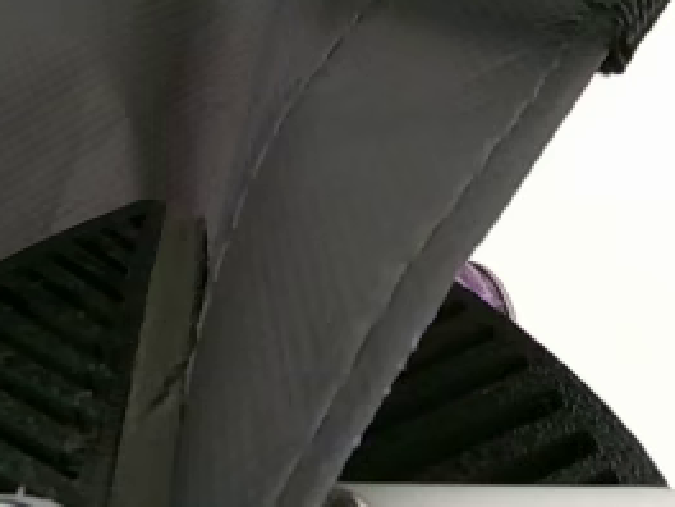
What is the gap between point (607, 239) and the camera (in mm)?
425

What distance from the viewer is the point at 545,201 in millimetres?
413

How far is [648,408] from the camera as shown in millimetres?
424

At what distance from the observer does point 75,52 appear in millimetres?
203

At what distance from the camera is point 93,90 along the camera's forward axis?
7.99 inches

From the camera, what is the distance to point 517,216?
40.5cm

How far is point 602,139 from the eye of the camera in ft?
1.409
